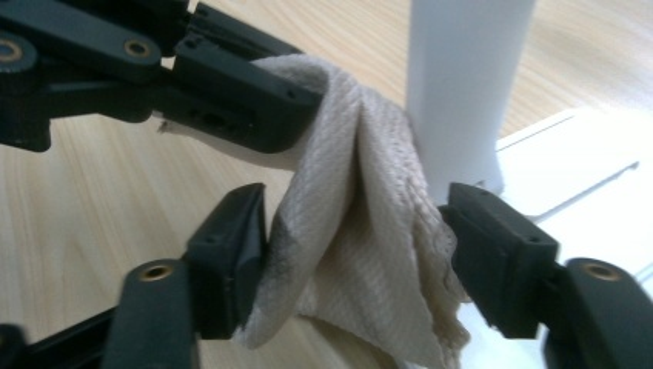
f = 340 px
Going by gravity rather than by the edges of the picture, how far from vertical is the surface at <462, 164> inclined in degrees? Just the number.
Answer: 15
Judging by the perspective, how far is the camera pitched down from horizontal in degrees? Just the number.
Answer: 55
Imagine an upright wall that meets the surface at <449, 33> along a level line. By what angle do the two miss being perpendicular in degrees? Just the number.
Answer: 76
